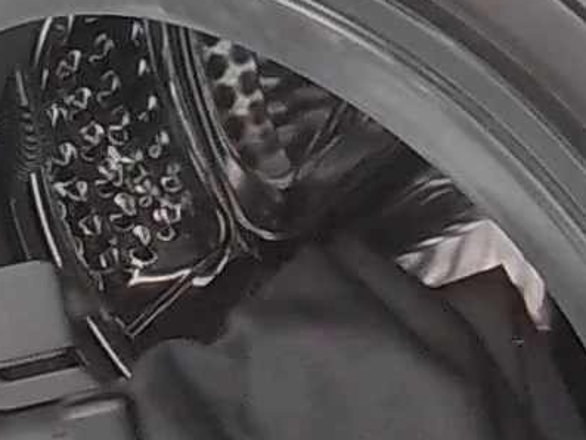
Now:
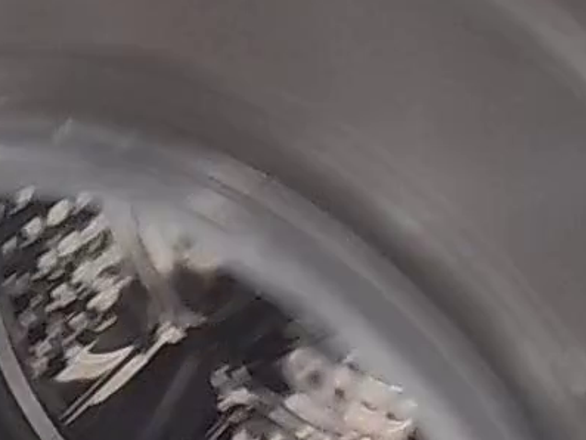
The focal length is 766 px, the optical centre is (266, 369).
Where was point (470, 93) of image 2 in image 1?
out of view
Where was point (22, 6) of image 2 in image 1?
out of view
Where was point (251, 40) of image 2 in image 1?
out of view
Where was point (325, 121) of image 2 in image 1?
out of view
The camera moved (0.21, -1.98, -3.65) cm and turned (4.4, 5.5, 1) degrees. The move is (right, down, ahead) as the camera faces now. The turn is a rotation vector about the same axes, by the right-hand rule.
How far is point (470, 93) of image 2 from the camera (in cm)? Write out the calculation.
Same point in image 1: out of view, so can't triangulate
Depth ≈ 13.4 cm
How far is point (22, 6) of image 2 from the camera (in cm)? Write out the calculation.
Same point in image 1: out of view, so can't triangulate
Depth ≈ 17.4 cm
